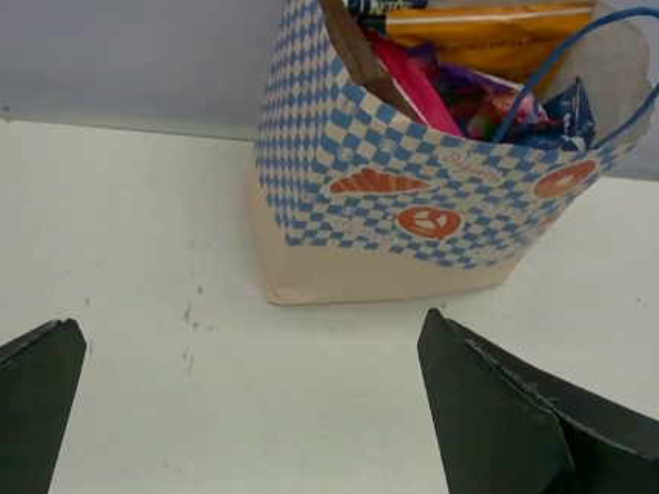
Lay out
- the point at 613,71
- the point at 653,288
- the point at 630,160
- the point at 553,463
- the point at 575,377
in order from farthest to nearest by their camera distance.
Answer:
the point at 630,160 > the point at 653,288 > the point at 575,377 > the point at 613,71 > the point at 553,463

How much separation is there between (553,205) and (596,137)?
85 mm

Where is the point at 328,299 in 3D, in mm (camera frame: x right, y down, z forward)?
(-2, 52, 594)

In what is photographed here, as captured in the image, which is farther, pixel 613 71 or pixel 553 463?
pixel 613 71

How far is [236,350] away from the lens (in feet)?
1.833

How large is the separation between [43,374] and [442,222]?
0.403 m

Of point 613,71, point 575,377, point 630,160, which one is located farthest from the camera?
point 630,160

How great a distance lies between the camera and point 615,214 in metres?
0.792

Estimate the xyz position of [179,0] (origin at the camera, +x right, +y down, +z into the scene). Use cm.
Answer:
(-15.1, -24.8, 59.8)

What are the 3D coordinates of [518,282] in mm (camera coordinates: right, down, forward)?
(209, 40, 690)

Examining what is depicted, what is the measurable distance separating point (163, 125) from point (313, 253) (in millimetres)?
286

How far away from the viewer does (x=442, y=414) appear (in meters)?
0.133

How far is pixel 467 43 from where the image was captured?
0.535 metres

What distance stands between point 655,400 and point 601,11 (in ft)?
1.298

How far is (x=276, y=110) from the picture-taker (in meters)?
0.545

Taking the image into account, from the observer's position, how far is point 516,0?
54.7cm

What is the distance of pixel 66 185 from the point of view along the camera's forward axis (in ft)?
2.009

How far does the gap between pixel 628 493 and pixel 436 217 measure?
42.3 cm

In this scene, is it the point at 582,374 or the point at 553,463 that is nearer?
the point at 553,463

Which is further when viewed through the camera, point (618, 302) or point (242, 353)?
point (618, 302)

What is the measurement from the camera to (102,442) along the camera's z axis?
48.3 cm

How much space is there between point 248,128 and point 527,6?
336 millimetres

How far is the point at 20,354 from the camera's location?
115 mm
